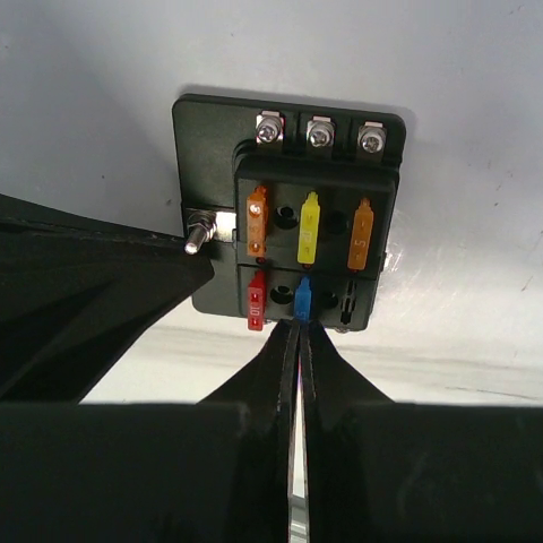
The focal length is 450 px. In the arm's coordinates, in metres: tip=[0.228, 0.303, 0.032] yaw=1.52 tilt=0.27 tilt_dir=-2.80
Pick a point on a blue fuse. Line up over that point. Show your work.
Blue fuse: pixel (302, 294)
Spot straight below the gripper: (293, 314)
Gap right in the image ≈ 0.004 m
Gap up in the image ≈ 0.014 m
Image right, in the arm's axes = (cos(yaw), sin(yaw)) = (cos(1.52), sin(1.52)) = (0.051, 0.999)
Image up, in the arm's axes = (-sin(yaw), cos(yaw)) = (-0.999, 0.051)
Move = gap right × image right + gap up × image up = 0.004 × (0.051, 0.999) + 0.014 × (-0.999, 0.051) = (-0.014, 0.005) m
Target = tip + move = (0.228, 0.303) + (-0.014, 0.005) = (0.214, 0.308) m
Length of the move = √((-0.014)² + 0.005²) = 0.015 m
Lined up before moving (within 0.02 m)? 0.015 < 0.02, so yes
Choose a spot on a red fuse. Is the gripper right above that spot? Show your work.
Red fuse: pixel (257, 287)
Spot straight below the gripper: (293, 314)
Gap right in the image ≈ -0.010 m
Gap up in the image ≈ 0.016 m
Image right, in the arm's axes = (cos(yaw), sin(yaw)) = (cos(1.52), sin(1.52)) = (0.051, 0.999)
Image up, in the arm's axes = (-sin(yaw), cos(yaw)) = (-0.999, 0.051)
Move = gap right × image right + gap up × image up = -0.010 × (0.051, 0.999) + 0.016 × (-0.999, 0.051) = (-0.016, -0.009) m
Target = tip + move = (0.228, 0.303) + (-0.016, -0.009) = (0.212, 0.294) m
Length of the move = √((-0.016)² + (-0.009)²) = 0.018 m
Lined up (within 0.02 m)? 0.018 < 0.02, so yes
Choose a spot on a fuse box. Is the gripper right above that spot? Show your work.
Fuse box: pixel (290, 183)
Spot straight below the gripper: (293, 314)
Gap right in the image ≈ 0.001 m
Gap up in the image ≈ 0.049 m
Image right, in the arm's axes = (cos(yaw), sin(yaw)) = (cos(1.52), sin(1.52)) = (0.051, 0.999)
Image up, in the arm's axes = (-sin(yaw), cos(yaw)) = (-0.999, 0.051)
Move = gap right × image right + gap up × image up = 0.001 × (0.051, 0.999) + 0.049 × (-0.999, 0.051) = (-0.049, 0.003) m
Target = tip + move = (0.228, 0.303) + (-0.049, 0.003) = (0.179, 0.306) m
Length of the move = √((-0.049)² + 0.003²) = 0.049 m
Lined up (within 0.02 m)? 0.049 ≥ 0.02, so no
